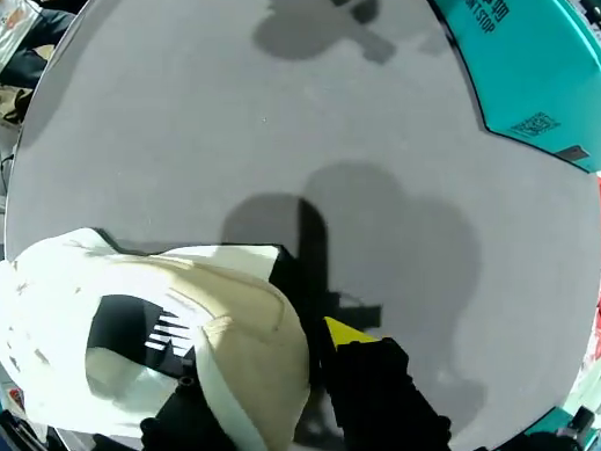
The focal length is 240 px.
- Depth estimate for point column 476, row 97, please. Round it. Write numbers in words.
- Seven inches
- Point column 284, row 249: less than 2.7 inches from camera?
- No
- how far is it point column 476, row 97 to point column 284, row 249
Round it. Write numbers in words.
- Nine inches
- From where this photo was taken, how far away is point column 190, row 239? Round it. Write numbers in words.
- Six inches
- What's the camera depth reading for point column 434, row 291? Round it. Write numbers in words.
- Six inches
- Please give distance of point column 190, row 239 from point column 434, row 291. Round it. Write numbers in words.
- Seven inches
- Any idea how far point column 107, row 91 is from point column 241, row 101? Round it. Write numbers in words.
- Six inches
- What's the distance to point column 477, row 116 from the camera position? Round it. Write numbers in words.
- Six inches
